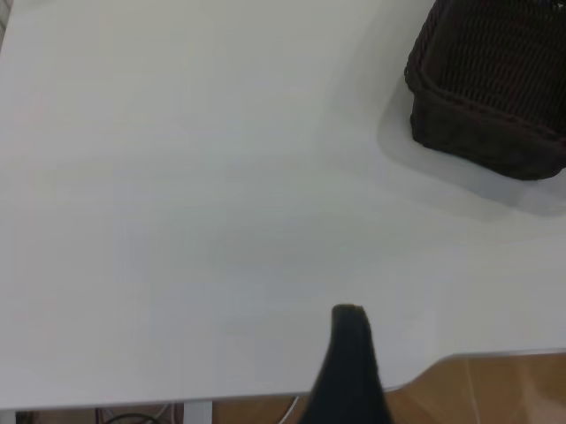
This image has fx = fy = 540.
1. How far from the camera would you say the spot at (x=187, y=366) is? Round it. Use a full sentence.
The z-distance from the camera to the spot at (x=187, y=366) is 47cm.
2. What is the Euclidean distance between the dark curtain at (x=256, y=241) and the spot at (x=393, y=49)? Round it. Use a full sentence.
There isn't a dark curtain in this view.
